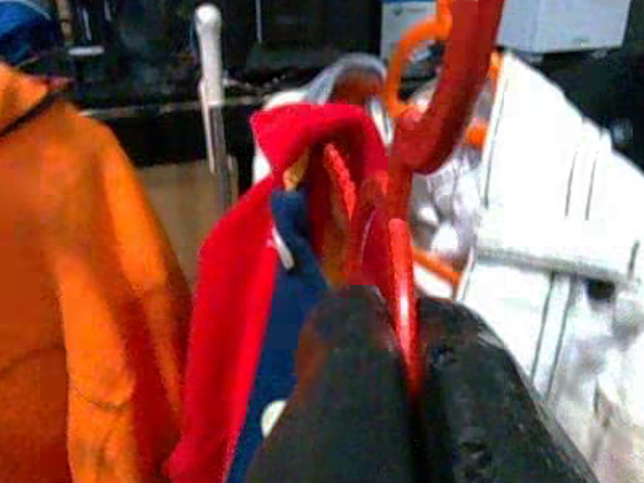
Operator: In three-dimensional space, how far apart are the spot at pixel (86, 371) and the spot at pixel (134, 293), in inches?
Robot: 2.1 inches.
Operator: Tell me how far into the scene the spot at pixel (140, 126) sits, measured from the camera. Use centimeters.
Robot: 82.3 centimeters.
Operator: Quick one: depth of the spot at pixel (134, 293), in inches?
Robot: 16.1 inches.
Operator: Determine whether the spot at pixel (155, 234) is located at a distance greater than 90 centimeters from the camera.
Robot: Nope.
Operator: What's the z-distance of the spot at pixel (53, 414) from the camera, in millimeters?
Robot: 411 millimeters.
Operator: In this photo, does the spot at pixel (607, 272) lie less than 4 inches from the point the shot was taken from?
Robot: Nope.
